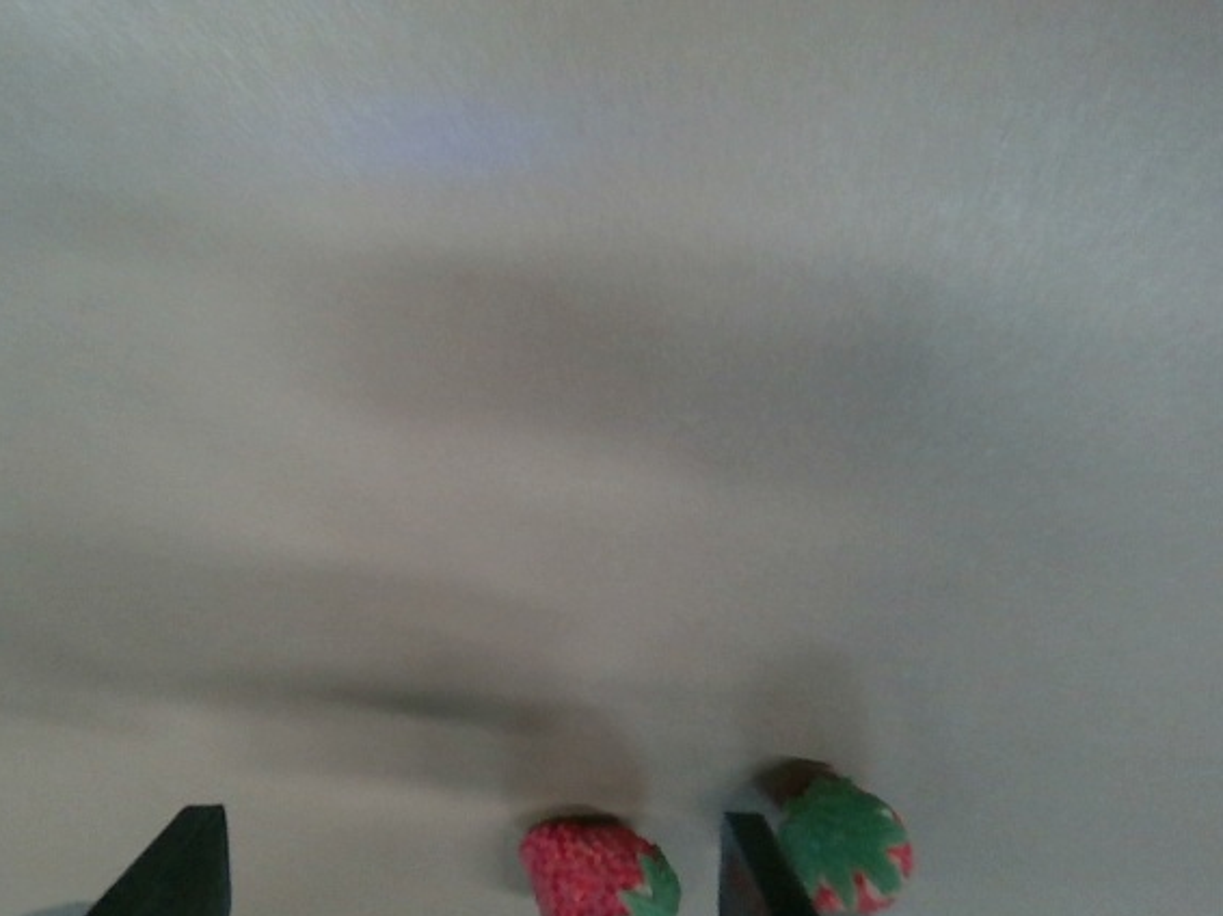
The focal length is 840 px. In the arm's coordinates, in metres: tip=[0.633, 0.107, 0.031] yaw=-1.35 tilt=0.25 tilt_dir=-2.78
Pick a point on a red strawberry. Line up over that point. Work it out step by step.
Red strawberry: pixel (606, 886)
Where the gripper would land: (483, 720)
Gap right in the image ~ 0.027 m
Gap up in the image ~ -0.034 m
Image right, in the arm's axes = (cos(yaw), sin(yaw)) = (cos(-1.35), sin(-1.35)) = (0.219, -0.976)
Image up, in the arm's axes = (-sin(yaw), cos(yaw)) = (0.976, 0.219)
Move = gap right * image right + gap up * image up = 0.027 * (0.219, -0.976) + (-0.034) * (0.976, 0.219) = (-0.027, -0.034) m
Goal = tip + move = (0.633, 0.107) + (-0.027, -0.034) = (0.606, 0.073) m
Distance to move = sqrt((-0.027)**2 + (-0.034)**2) = 0.043 m
Lined up before moving (within 0.02 m)? 0.043 >= 0.02, so no
